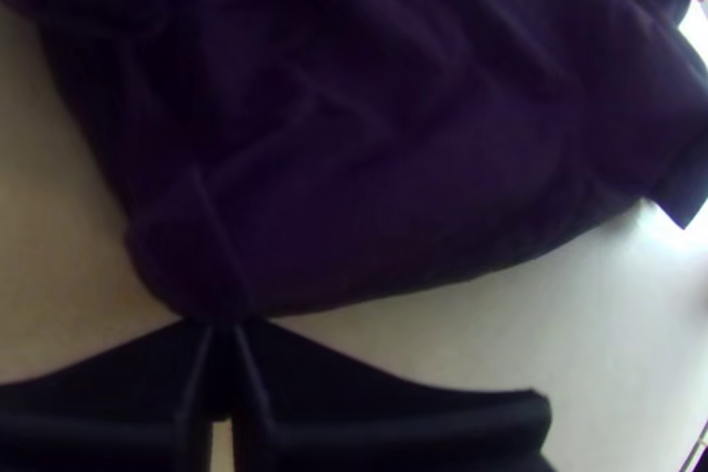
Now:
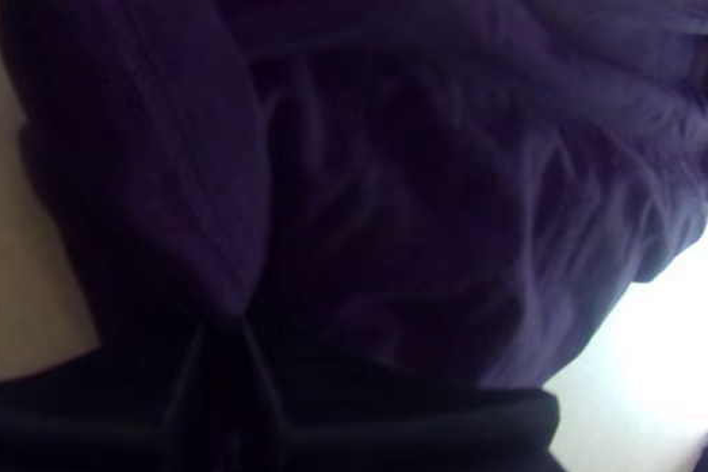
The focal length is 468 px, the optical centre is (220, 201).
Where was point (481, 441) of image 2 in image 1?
on the gripper
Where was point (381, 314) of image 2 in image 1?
out of view
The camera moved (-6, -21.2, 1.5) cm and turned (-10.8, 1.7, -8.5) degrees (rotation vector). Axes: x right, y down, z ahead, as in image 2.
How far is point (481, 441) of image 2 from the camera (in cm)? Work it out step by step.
Match in image 1: it moves with the camera, so can't triangulate
Depth by eye ≈ 3.7 cm
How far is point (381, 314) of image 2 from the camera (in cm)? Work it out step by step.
Match in image 1: out of view, so can't triangulate
Depth by eye ≈ 12.6 cm
